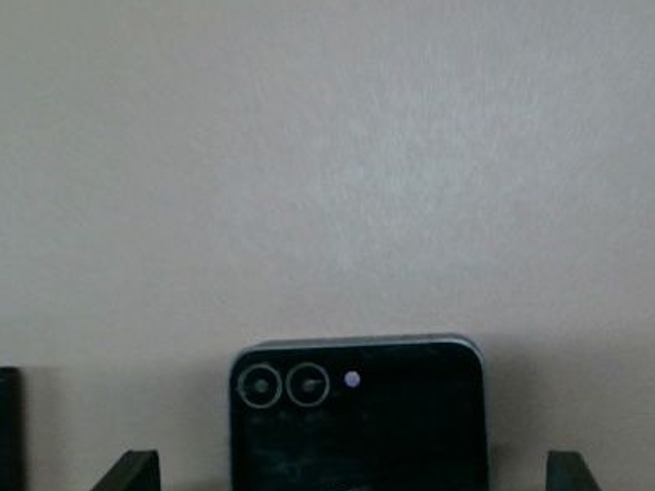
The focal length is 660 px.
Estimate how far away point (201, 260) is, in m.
0.196
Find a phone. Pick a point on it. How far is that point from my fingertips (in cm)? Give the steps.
Where the fingertips would meet: pixel (354, 467), depth ≈ 16.4 cm
Phone: pixel (362, 490), depth ≈ 16.6 cm
Ahead = object depth - fingertip depth = 16.6 - 16.4 = 0.2 cm
Right of the fingertips ≈ 0.2 cm
Down from the fingertips ≈ 0.6 cm
Total distance = √(ahead² + right² + down²) = √(0.2² + 0.2² + 0.6²) = 0.7 cm
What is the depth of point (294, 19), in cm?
19.9
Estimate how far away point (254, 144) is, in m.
0.197
